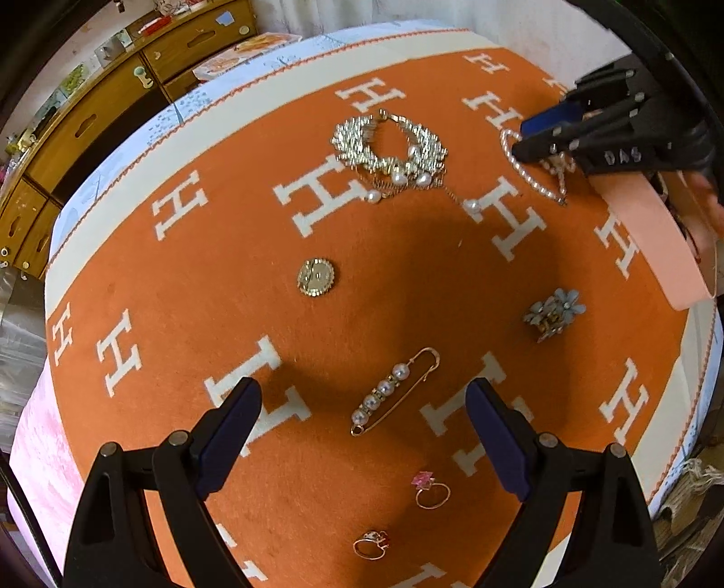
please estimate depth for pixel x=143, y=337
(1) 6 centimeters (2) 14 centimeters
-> (2)
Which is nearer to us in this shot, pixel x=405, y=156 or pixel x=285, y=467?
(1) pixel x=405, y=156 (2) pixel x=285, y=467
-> (2)
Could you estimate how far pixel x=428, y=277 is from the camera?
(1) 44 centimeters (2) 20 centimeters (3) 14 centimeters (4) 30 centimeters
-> (3)
